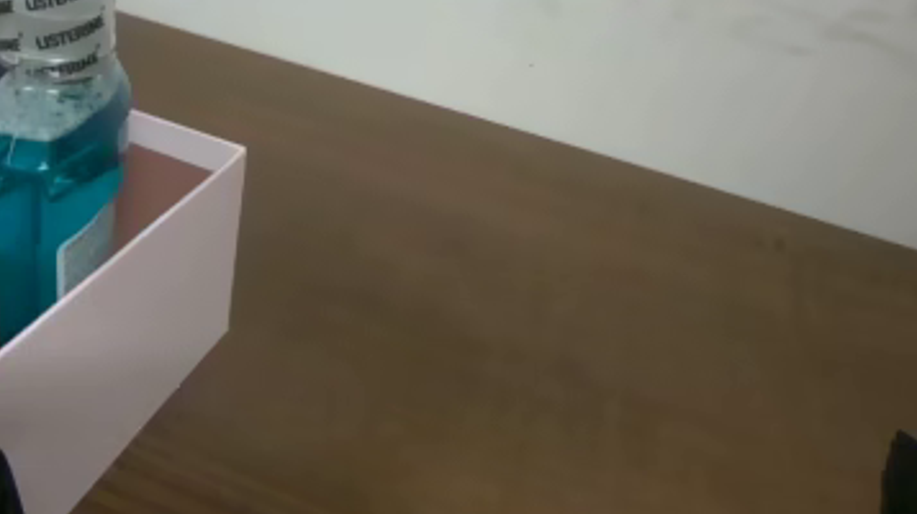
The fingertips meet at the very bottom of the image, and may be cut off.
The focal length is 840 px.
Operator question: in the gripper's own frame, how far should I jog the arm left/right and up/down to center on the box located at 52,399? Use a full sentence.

Aligning the claw with the box located at 52,399 in the gripper frame takes 10.7 centimeters to the left and 8.3 centimeters down.

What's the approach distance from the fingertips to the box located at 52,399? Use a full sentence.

Ignoring sideways offset, the box located at 52,399 is ahead of the fingertips along the gripper's axis by 12.1 centimeters.

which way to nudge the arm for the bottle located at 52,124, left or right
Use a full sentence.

The bottle located at 52,124 is positioned to the gripper's left.

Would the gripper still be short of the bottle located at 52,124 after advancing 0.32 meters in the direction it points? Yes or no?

No

